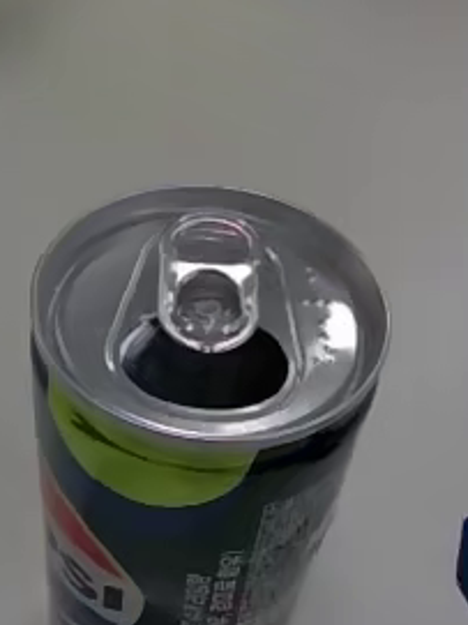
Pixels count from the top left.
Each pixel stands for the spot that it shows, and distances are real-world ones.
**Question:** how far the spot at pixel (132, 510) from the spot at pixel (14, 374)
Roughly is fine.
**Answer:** 13 centimeters.

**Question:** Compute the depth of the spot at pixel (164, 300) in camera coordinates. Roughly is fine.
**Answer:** 13 centimeters.

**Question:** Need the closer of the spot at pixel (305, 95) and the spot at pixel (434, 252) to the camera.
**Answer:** The spot at pixel (434, 252).

